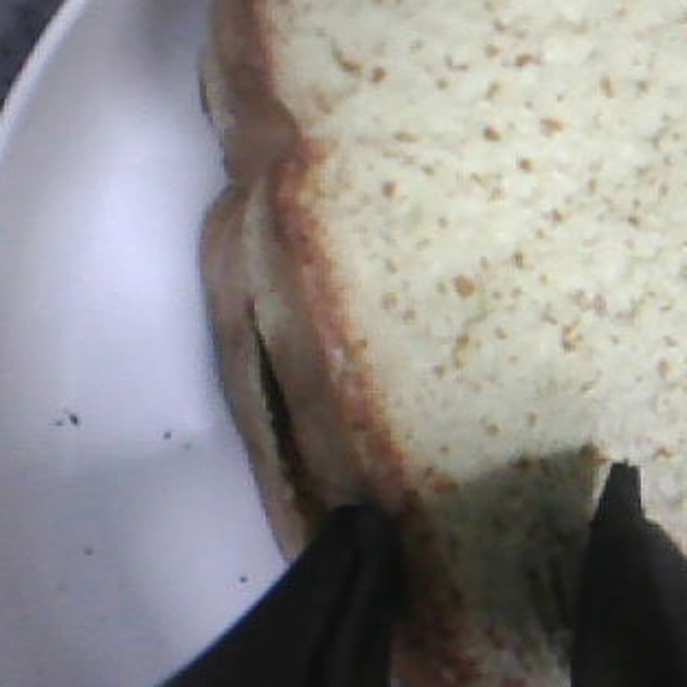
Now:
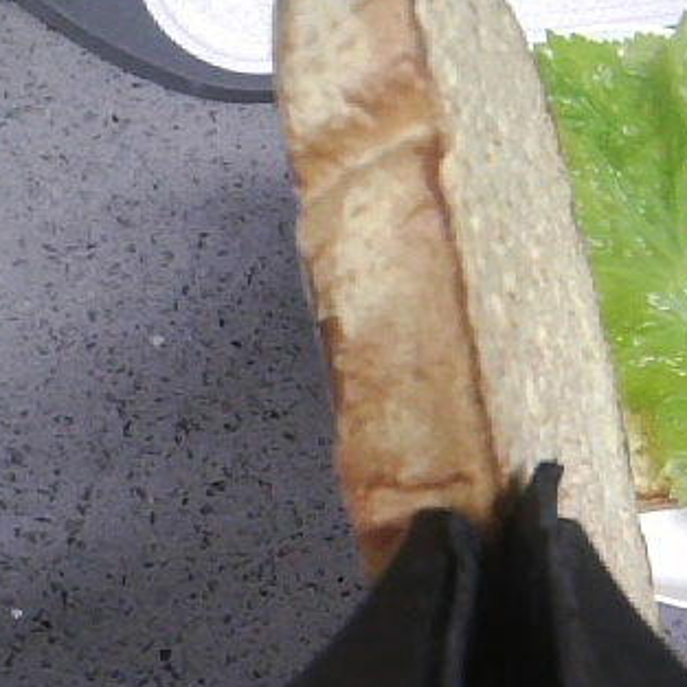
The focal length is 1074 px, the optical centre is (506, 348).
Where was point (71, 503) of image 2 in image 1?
out of view
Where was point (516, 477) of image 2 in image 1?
moved
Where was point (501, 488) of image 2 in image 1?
moved
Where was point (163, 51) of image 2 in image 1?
out of view
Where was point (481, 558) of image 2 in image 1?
on the gripper
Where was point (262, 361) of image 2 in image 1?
out of view
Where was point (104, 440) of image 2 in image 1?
out of view
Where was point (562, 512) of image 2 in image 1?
moved
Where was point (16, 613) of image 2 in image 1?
out of view
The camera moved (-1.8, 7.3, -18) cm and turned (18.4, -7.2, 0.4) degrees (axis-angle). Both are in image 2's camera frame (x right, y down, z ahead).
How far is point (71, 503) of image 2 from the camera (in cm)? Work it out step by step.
Same point in image 1: out of view, so can't triangulate
Depth by eye ≈ 26.0 cm
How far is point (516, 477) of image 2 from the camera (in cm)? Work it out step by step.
Same point in image 1: it moved, so can't triangulate
Depth by eye ≈ 12.3 cm
